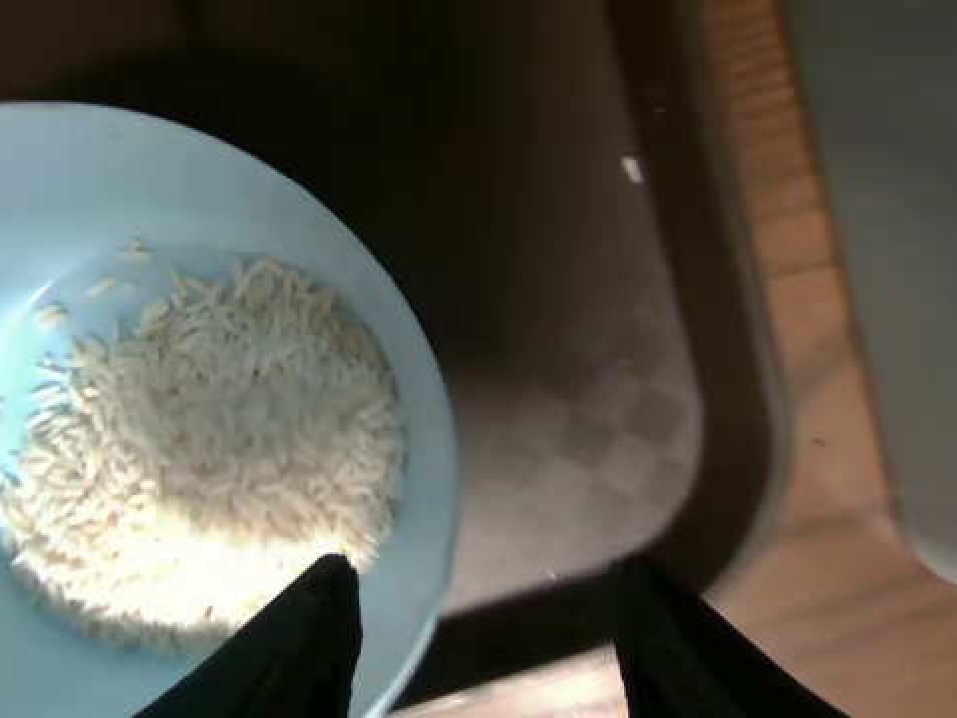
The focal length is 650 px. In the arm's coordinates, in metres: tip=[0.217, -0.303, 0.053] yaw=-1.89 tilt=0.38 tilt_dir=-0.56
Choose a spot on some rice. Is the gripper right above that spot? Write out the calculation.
Rice: pixel (196, 439)
Spot straight below the gripper: (452, 482)
Offset right in the image ≈ -0.054 m
Offset up in the image ≈ 0.014 m
Image right, in the arm's axes = (cos(yaw), sin(yaw)) = (cos(-1.89), sin(-1.89)) = (-0.314, -0.949)
Image up, in the arm's axes = (-sin(yaw), cos(yaw)) = (0.949, -0.314)
Move = offset right × image right + offset up × image up = -0.054 × (-0.314, -0.949) + 0.014 × (0.949, -0.314) = (0.030, 0.047) m
Target = tip + move = (0.217, -0.303) + (0.030, 0.047) = (0.247, -0.256) m
Length of the move = √(0.030² + 0.047²) = 0.056 m
Lined up (within 0.02 m)? 0.056 ≥ 0.02, so no
